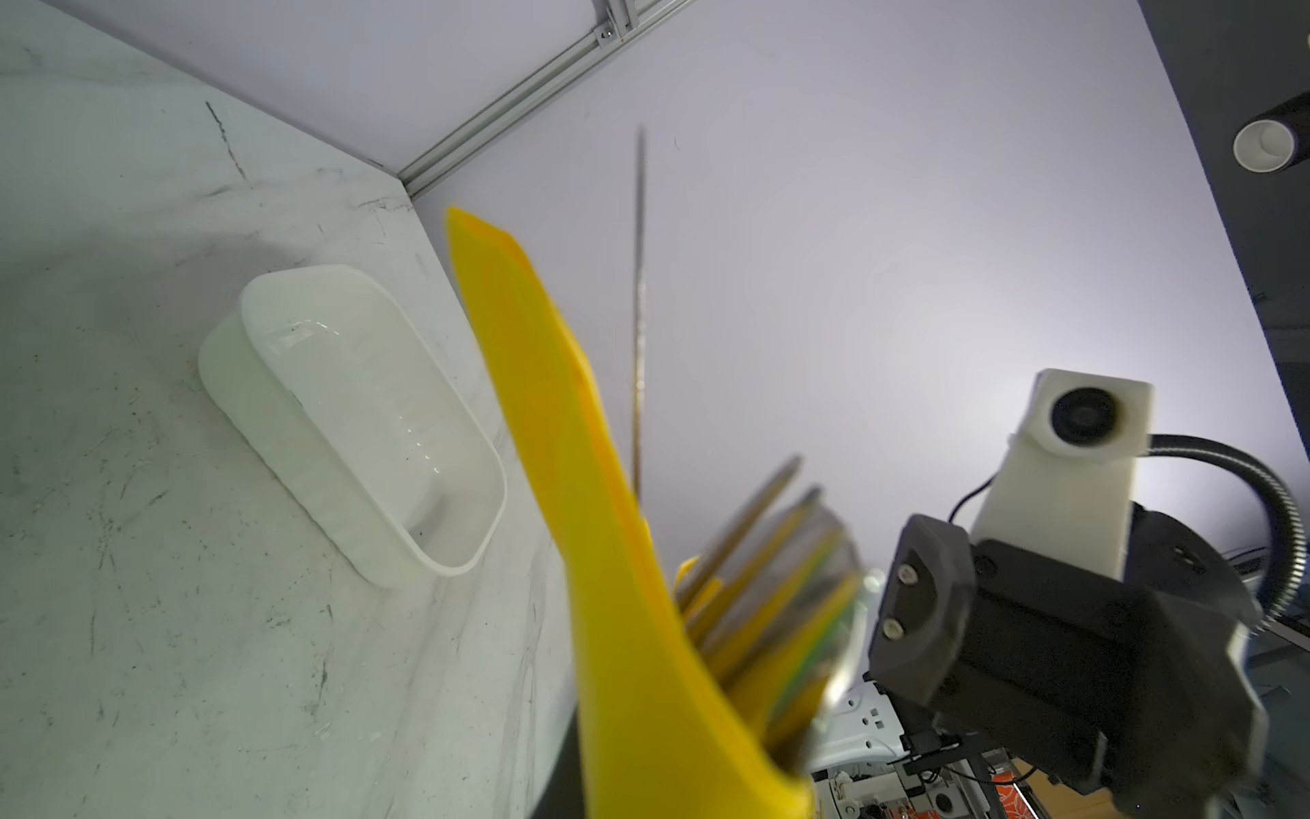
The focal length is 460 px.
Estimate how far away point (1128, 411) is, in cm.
17.5
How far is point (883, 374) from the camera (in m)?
0.67
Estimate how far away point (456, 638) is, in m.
0.41
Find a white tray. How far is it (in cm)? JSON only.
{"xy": [298, 453], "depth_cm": 30.9}
